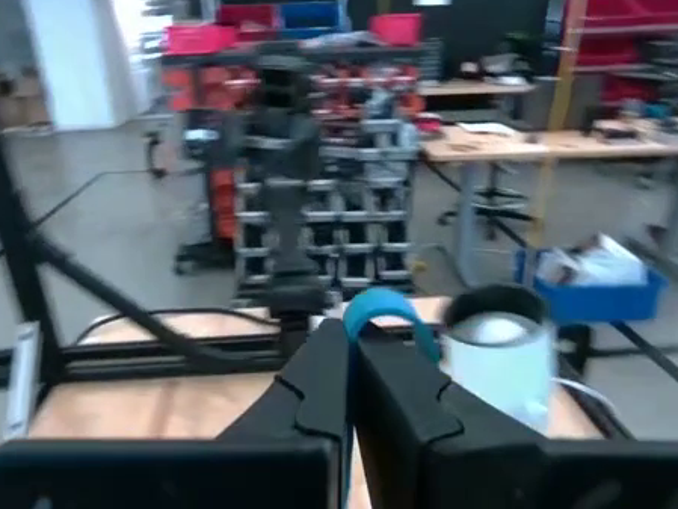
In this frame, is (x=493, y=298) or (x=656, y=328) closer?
(x=493, y=298)

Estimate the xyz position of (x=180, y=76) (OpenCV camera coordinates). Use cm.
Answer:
(-80.0, -89.7, 239.3)

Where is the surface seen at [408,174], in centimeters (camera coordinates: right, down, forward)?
(31.1, -36.6, 227.4)

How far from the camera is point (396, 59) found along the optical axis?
82.36 inches

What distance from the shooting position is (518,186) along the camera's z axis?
376.5 cm

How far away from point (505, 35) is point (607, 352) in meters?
3.26

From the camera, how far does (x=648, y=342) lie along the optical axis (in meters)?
2.25

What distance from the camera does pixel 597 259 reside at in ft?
7.89

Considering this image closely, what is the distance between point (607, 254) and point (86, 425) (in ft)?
8.03

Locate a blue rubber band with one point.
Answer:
(381, 308)

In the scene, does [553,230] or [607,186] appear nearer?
[553,230]

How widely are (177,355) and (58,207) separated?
11.954 ft

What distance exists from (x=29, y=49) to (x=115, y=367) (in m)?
5.76

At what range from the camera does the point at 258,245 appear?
7.897 feet

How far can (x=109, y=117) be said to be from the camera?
5331 mm

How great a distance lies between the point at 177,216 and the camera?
3.47 m

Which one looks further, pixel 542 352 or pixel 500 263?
pixel 500 263

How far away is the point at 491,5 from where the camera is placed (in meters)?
4.31
